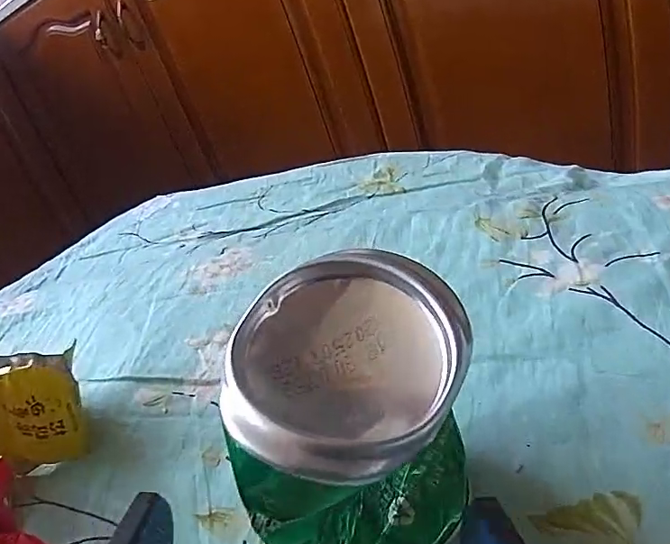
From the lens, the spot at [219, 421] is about 0.214 metres away.
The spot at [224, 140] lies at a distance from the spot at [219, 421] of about 0.874 metres.
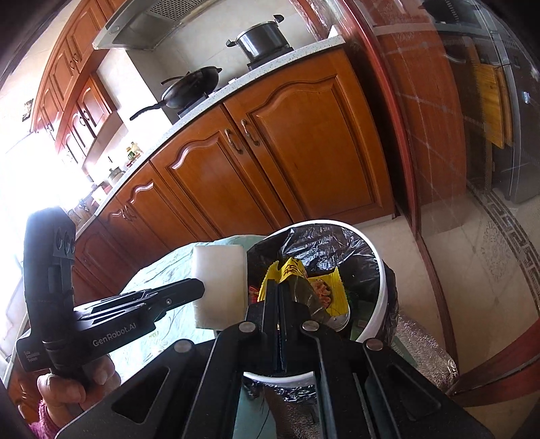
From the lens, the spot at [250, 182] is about 0.819 metres away.
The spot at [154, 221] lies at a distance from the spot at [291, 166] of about 0.857 metres.
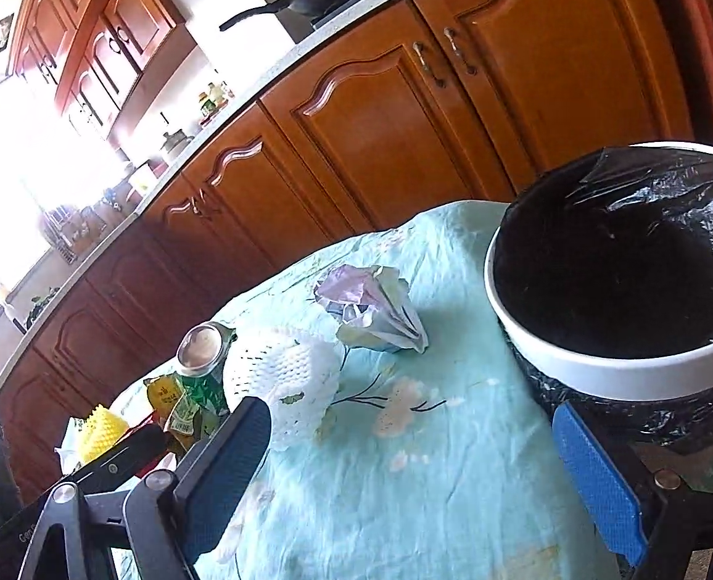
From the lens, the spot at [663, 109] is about 0.508 metres away.
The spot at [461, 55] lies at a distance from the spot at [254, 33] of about 0.781 metres.
